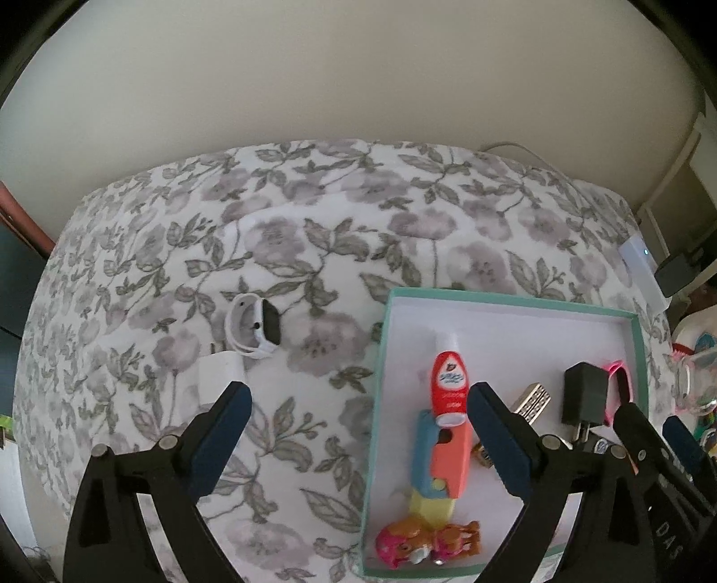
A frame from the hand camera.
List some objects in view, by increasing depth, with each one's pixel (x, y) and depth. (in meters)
1. yellow block: [438, 512], 0.158 m
2. red glue bottle: [449, 385], 0.177 m
3. white power adapter: [217, 371], 0.206 m
4. white tray: [510, 343], 0.220 m
5. white smartwatch: [252, 328], 0.247 m

